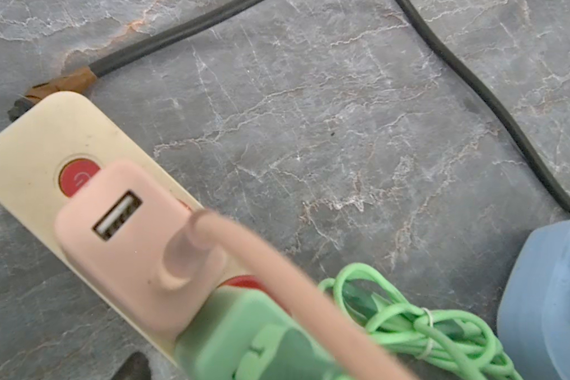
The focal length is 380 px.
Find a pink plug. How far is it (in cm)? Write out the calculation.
Pixel: (155, 274)
Endpoints: (77, 192), (202, 304)
Apparent size = √((202 − 77)² + (304 − 192)²) = 168 px
Actual size ≈ 3.9 cm
Depth = focal length × actual size / apparent size = 380 × 3.9 / 168 = 8.8 cm
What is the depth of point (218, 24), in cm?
21.6
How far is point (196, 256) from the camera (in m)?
0.092
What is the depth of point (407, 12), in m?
0.269
